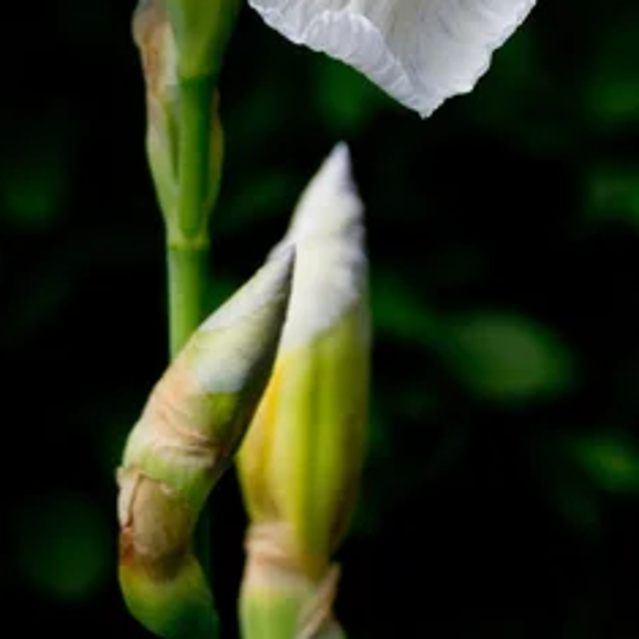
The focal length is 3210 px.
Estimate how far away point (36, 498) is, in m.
0.958
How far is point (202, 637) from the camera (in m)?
0.416
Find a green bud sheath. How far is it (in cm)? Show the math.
Pixel: (316, 382)
Endpoints: (295, 566), (343, 148)
Span in the image = √((343 - 295)² + (566 - 148)²) = 421 px
Actual span ≈ 5.9 cm
Depth = focal length × actual span / span in the image = 3210 × 5.9 / 421 = 45.0 cm
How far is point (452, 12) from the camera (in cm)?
38.7
